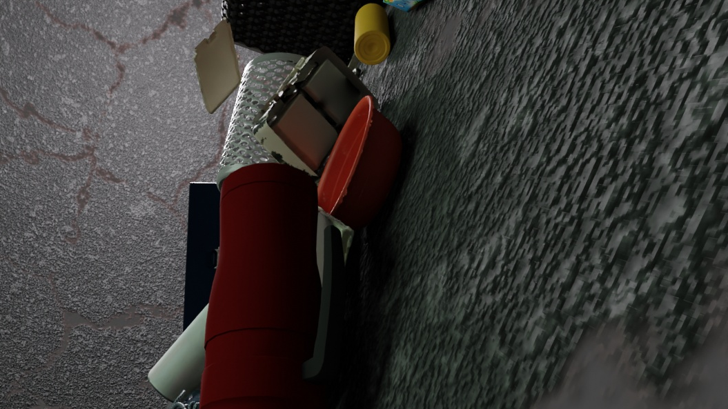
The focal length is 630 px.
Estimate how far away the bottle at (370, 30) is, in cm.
80.5
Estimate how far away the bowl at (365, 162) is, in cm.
55.8
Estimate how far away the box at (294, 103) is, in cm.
68.0
